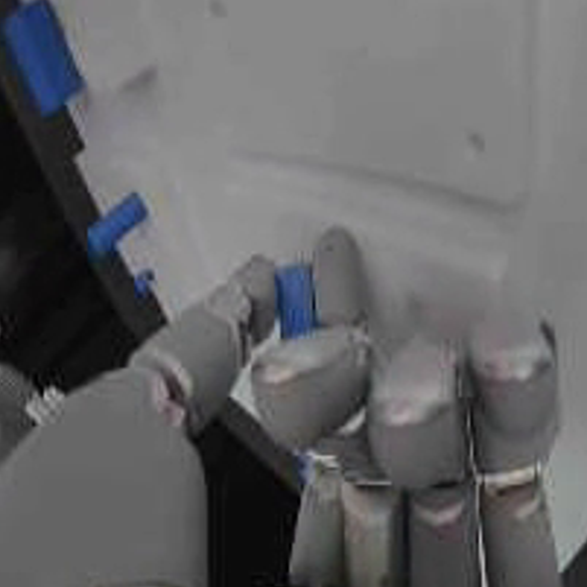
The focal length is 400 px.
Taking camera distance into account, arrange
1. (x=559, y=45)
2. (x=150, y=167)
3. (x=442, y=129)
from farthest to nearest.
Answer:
(x=150, y=167) → (x=442, y=129) → (x=559, y=45)

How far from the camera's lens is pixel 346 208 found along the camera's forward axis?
12.9cm

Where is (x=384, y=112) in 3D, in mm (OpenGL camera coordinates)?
(22, 36, -95)

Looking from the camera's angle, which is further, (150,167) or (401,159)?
(150,167)

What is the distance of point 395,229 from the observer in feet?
0.379

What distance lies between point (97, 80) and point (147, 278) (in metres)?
0.141

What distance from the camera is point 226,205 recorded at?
0.179m

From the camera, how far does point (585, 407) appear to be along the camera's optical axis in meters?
0.097

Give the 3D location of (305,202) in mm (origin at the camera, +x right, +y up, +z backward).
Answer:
(4, 25, -138)

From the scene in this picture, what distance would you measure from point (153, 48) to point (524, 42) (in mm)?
145

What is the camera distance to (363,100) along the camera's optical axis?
9.8 cm

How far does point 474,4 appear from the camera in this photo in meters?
0.067

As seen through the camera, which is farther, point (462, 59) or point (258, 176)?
point (258, 176)

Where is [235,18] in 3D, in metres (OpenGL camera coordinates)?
(-0.017, 0.069, -0.113)

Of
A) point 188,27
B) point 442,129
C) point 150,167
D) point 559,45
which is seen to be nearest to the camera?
point 559,45

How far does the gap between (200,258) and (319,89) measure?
0.139 m

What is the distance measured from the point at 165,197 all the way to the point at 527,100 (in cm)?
18.6

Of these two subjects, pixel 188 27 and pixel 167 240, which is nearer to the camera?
pixel 188 27

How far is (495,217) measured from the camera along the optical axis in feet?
0.313

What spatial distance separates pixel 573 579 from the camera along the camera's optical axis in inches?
5.53

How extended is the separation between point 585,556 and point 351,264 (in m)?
0.145

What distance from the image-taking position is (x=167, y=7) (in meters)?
0.136

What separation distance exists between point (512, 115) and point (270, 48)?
69 millimetres
